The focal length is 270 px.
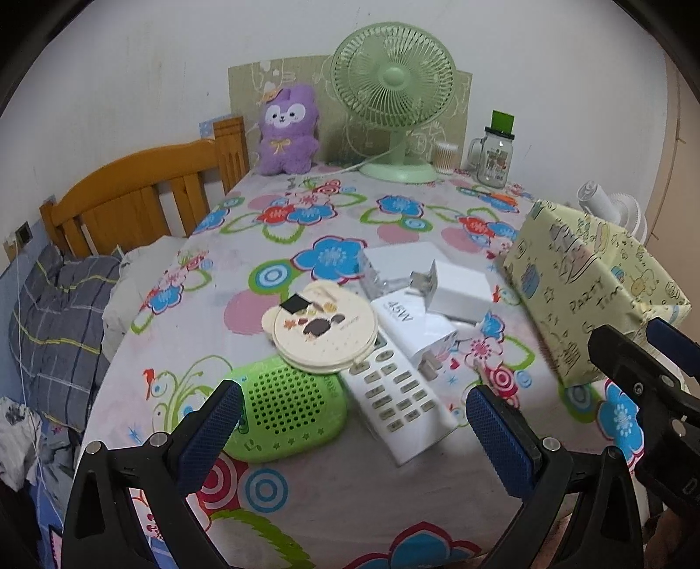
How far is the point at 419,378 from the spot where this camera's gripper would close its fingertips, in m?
0.06

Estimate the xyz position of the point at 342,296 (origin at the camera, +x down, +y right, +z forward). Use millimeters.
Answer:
(-8, -8, 205)

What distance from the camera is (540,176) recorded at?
0.63 meters

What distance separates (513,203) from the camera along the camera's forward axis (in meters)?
0.46

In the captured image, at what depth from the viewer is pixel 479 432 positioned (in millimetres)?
91

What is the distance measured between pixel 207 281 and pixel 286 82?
0.54 m

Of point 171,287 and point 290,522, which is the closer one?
point 290,522

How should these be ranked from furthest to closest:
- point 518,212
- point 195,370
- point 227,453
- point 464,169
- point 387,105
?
point 464,169 → point 518,212 → point 387,105 → point 195,370 → point 227,453

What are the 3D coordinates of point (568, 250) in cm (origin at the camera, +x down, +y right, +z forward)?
(-4.5, 17.6, 16.4)

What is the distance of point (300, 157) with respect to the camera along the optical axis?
503 mm

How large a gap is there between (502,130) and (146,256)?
80.3 centimetres

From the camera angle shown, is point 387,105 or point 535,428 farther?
point 387,105

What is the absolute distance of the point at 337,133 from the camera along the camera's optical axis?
22.15 inches

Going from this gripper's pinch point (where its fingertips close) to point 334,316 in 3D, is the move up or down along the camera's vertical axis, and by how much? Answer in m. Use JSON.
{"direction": "up", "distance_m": 0.028}

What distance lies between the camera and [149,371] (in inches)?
6.98

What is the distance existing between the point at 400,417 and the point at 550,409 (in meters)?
0.13

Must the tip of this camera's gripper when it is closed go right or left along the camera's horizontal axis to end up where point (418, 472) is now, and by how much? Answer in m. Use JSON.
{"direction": "right", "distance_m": 0.039}

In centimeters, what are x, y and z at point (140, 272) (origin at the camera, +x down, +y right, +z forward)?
(-6.1, -38.9, 37.7)

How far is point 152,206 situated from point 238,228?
0.53 meters

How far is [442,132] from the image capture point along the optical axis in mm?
565

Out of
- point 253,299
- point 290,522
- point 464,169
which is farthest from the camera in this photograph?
point 464,169

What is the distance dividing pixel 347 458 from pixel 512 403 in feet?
0.41

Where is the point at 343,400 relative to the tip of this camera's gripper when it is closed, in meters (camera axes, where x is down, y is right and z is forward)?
(0.026, -0.006, 0.036)

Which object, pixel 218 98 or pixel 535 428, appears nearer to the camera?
pixel 535 428

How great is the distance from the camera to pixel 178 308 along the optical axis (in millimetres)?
231

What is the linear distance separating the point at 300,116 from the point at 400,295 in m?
0.49

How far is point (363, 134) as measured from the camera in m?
0.57
